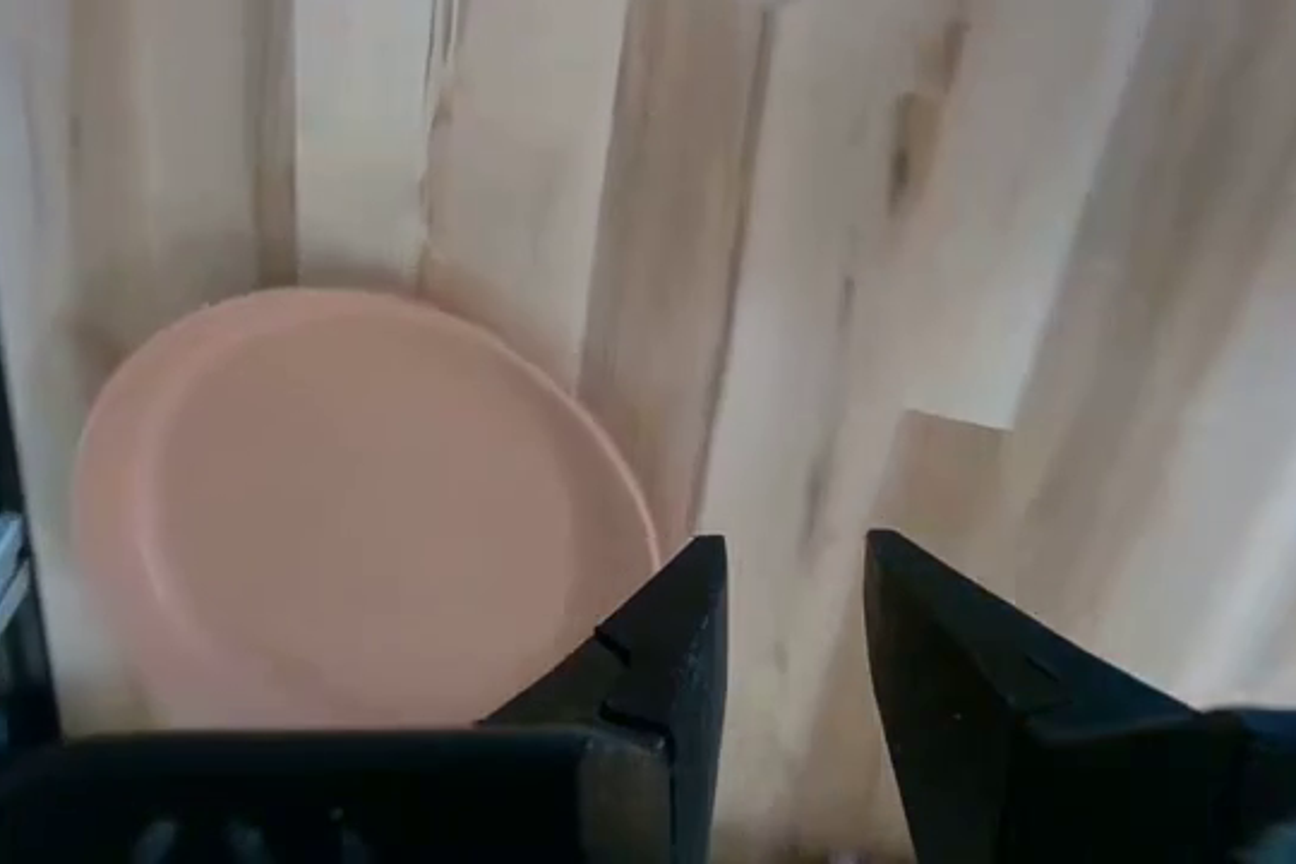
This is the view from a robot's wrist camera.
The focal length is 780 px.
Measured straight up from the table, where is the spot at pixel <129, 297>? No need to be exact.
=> Roughly 0 cm
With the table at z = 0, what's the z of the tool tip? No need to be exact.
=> Roughly 13 cm
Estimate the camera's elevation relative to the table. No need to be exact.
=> Roughly 23 cm
